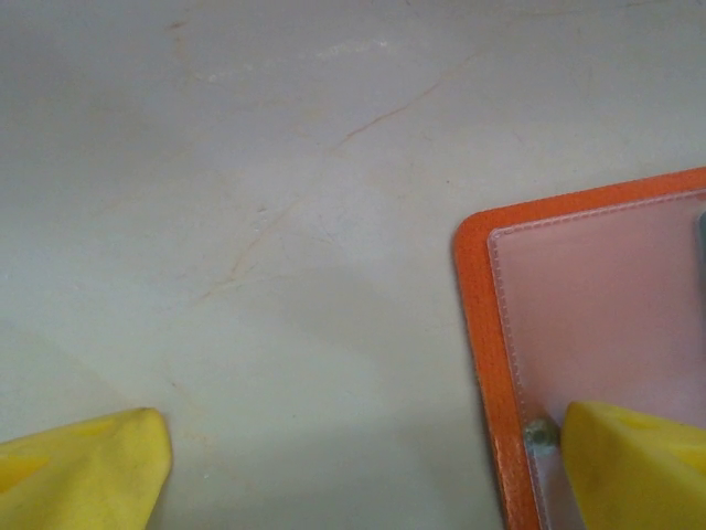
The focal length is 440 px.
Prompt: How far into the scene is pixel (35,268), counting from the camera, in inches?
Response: It's 3.6 in away.

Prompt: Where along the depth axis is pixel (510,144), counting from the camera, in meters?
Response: Close to 0.099 m.

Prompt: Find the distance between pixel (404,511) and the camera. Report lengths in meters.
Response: The depth is 0.095 m.

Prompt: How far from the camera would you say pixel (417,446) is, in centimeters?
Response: The depth is 9.5 cm.

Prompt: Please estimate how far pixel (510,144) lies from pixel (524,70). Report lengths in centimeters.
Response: Around 1.8 cm.

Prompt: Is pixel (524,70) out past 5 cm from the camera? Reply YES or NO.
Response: YES.

